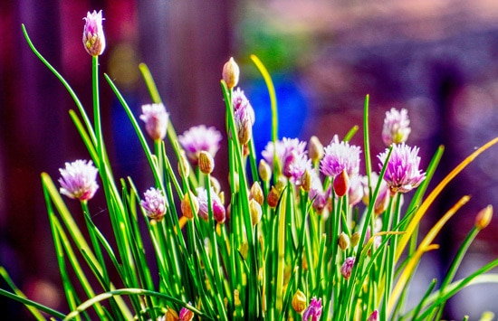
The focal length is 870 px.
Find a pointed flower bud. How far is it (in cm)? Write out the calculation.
Position in the image: (93, 33)
Edges: (93, 11), (94, 55)
Apparent size = √((94 - 93)² + (55 - 11)²) = 44 px
Actual size ≈ 2.3 cm
Distance from the camera = focal length · actual size / apparent size = 870 · 2.3 / 44 = 45.5 cm
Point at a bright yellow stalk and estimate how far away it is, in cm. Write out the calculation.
Position in the image: (422, 250)
Edges: (387, 311), (465, 195)
Apparent size = √((465 - 387)² + (311 - 195)²) = 140 px
Actual size ≈ 8.6 cm
Distance from the camera = focal length · actual size / apparent size = 870 · 8.6 / 140 = 53.4 cm
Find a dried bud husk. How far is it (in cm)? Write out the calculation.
Position in the image: (231, 73)
Edges: (231, 57), (231, 88)
Apparent size = 88 - 57 = 31 px
Actual size ≈ 1.7 cm
Distance from the camera = focal length · actual size / apparent size = 870 · 1.7 / 31 = 47.7 cm
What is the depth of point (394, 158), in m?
0.437
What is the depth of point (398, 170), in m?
0.434
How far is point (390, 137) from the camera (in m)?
0.507
